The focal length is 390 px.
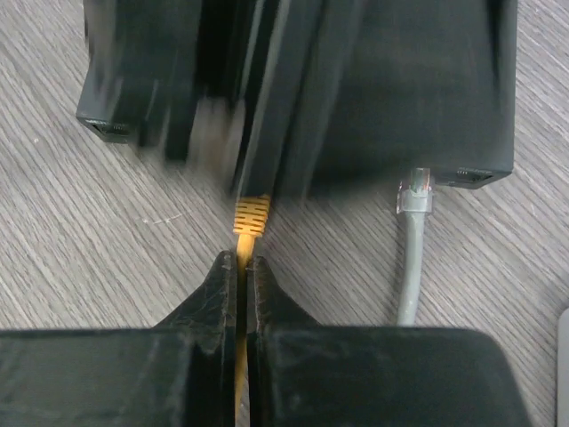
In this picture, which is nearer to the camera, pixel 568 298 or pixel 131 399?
pixel 131 399

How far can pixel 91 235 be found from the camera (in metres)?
0.153

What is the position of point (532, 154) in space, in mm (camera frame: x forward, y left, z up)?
(165, -101, 24)

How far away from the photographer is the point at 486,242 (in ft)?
0.514

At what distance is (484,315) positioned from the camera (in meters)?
0.150

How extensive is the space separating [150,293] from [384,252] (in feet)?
0.308

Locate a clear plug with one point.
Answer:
(415,191)

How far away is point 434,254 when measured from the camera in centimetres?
15.5

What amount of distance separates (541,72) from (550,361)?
0.387 ft

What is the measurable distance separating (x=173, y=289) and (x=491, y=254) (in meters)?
0.125

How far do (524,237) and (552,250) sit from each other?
0.011 meters

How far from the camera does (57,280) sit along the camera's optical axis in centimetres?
14.8

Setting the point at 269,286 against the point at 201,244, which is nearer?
the point at 269,286

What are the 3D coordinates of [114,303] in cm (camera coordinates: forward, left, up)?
(14.7, 6.8, -3.6)

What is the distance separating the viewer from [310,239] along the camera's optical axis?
0.508 feet

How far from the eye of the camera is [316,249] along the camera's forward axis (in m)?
0.154

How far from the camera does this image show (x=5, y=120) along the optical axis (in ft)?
0.536

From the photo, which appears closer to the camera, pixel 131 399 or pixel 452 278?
pixel 131 399
